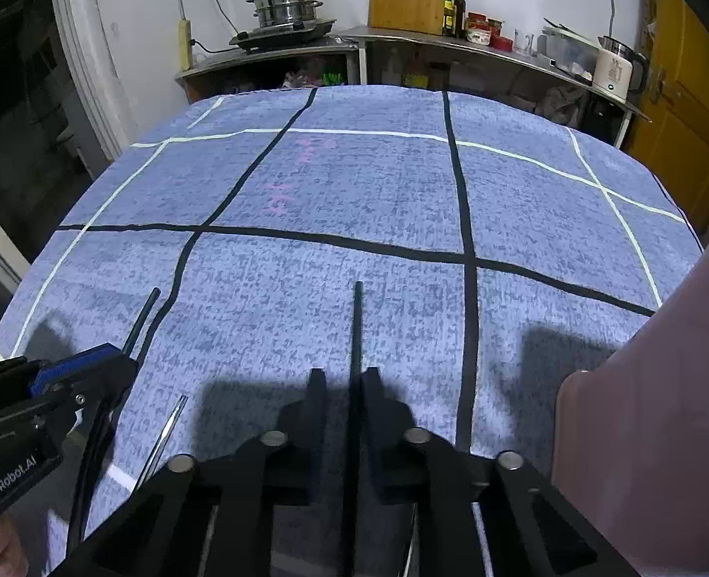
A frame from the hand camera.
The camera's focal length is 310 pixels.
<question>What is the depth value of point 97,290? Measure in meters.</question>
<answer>Approximately 0.158 meters.</answer>
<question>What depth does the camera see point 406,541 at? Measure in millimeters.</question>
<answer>I'd say 83 millimeters.</answer>
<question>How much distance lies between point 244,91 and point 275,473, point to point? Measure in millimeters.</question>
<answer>roughly 1392 millimeters</answer>
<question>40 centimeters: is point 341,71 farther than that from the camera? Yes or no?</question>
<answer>yes</answer>
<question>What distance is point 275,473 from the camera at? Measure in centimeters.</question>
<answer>Around 6.4 centimeters.</answer>
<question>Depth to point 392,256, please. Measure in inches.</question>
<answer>About 6.4 inches from the camera.</answer>
